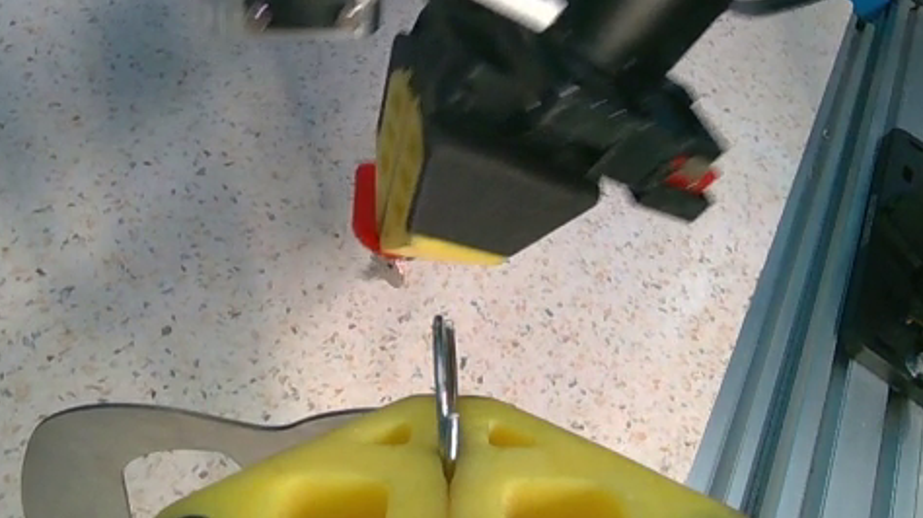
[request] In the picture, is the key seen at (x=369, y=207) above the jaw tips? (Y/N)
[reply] Y
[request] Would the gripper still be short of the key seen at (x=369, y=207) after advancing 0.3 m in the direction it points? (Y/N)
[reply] N
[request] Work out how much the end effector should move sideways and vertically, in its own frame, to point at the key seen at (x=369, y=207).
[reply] 28 mm left; 57 mm down
